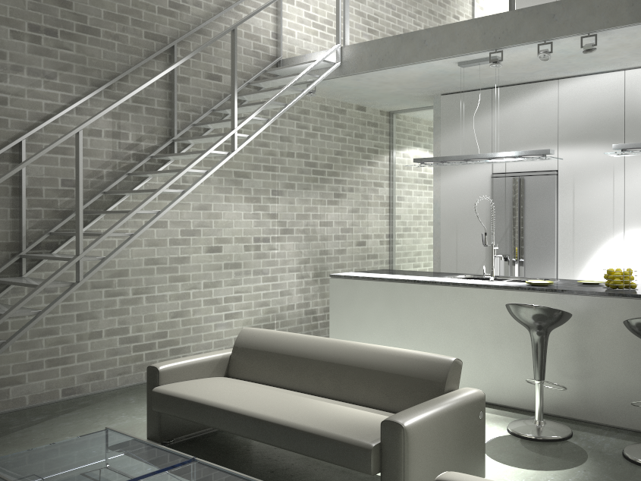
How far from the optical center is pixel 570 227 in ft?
22.6

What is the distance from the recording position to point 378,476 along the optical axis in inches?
156

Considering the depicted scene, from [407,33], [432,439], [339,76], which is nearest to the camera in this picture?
[432,439]

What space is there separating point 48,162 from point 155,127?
1.11 meters

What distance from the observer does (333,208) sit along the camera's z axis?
8.29 metres

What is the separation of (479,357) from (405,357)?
171cm

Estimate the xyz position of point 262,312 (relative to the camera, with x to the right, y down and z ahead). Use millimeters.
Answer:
(-638, 792, 7415)

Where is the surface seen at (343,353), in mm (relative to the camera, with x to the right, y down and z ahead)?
(146, 721, 4292)

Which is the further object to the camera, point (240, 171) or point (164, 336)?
point (240, 171)

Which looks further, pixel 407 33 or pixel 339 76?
pixel 339 76

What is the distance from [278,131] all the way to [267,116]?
8.8 inches

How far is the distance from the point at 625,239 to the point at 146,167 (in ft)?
15.3

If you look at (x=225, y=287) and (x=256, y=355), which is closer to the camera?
(x=256, y=355)

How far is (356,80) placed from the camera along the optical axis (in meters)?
7.13

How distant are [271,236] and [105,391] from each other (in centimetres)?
244

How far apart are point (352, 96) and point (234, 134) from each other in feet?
8.63

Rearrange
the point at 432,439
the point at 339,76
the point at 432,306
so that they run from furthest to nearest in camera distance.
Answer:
the point at 339,76, the point at 432,306, the point at 432,439

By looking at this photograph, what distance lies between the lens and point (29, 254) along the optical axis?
540cm

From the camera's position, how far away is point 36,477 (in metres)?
3.31

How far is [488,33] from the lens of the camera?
5.82 meters

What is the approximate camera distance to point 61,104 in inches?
222

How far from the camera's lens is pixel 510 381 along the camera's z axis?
5323 millimetres

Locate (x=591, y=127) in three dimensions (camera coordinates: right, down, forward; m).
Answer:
(2.75, -1.15, 6.71)
